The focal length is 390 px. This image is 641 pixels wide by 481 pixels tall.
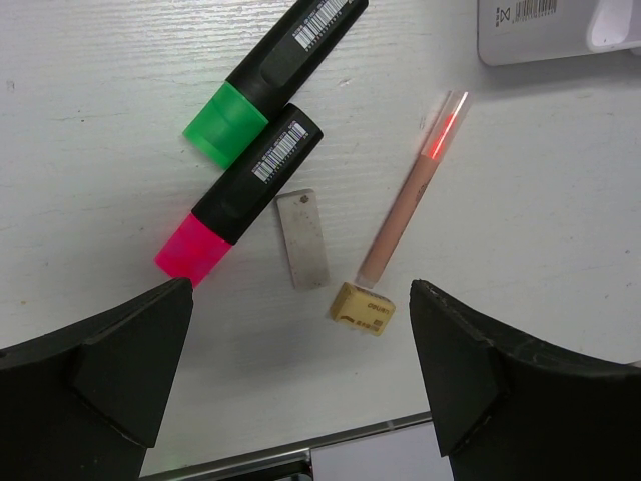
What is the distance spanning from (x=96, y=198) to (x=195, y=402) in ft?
0.440

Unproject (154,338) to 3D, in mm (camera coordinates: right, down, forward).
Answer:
(-47, 28, 116)

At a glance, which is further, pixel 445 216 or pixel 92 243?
pixel 445 216

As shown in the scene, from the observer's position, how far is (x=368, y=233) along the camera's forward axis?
22.8cm

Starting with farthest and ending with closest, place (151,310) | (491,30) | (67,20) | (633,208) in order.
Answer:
(633,208)
(491,30)
(67,20)
(151,310)

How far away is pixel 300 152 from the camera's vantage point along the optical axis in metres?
0.194

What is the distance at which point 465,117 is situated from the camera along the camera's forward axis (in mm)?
218

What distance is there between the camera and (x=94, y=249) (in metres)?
0.199

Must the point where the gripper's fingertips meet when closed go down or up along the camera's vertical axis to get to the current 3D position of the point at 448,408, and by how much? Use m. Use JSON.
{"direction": "down", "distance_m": 0.028}

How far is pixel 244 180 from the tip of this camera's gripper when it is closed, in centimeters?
6.8

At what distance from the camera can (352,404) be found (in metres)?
0.267

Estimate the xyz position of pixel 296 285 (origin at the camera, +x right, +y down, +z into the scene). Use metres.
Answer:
(-0.009, 0.023, 0.219)

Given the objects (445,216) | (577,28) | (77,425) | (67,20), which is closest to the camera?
(77,425)

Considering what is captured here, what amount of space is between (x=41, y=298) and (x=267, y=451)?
170 mm

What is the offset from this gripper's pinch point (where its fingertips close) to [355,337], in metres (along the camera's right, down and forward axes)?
(0.032, 0.042, 0.100)

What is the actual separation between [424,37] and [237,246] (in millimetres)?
145

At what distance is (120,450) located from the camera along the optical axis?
0.097 m

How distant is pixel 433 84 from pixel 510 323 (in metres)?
0.172

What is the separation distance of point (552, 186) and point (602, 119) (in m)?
0.048

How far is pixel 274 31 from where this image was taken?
0.174 metres

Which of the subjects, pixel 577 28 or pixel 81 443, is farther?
pixel 577 28

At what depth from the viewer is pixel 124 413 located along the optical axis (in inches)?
3.90

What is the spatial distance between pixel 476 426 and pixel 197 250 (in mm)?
147

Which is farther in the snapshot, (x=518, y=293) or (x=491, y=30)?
(x=518, y=293)

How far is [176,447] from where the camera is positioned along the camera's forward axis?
250 mm

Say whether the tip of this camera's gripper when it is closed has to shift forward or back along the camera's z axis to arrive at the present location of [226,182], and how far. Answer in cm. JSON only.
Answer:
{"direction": "forward", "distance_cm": 4.1}

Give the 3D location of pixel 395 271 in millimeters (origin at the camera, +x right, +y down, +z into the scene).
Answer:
(50, 16, 240)
